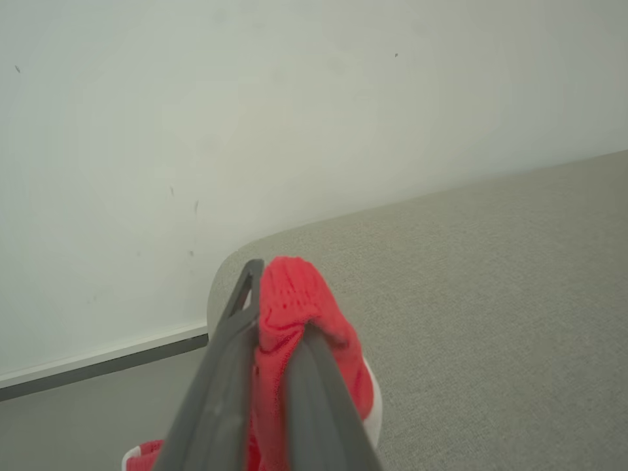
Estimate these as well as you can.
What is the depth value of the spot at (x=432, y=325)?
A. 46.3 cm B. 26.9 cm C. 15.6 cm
B.
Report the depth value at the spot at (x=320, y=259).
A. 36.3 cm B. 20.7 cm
A.
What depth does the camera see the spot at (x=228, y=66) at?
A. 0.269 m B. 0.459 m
B.
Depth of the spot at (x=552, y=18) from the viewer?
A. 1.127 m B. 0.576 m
B.
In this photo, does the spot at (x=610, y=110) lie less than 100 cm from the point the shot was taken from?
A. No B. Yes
B.
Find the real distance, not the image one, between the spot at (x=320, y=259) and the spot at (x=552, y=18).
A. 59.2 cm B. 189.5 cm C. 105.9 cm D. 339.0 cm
A.
